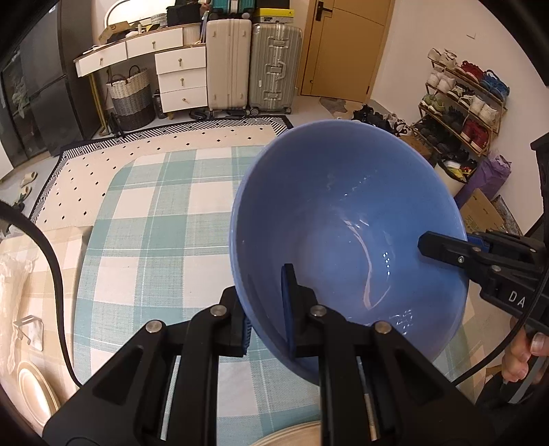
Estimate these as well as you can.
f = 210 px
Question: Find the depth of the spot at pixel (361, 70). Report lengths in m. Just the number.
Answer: 2.10

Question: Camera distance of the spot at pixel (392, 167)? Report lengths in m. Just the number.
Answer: 0.18

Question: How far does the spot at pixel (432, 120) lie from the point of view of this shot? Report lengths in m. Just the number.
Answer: 1.52

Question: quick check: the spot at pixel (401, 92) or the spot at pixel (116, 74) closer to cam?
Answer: spot at pixel (116, 74)

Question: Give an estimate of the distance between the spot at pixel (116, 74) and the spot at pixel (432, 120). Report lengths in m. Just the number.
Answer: 3.20

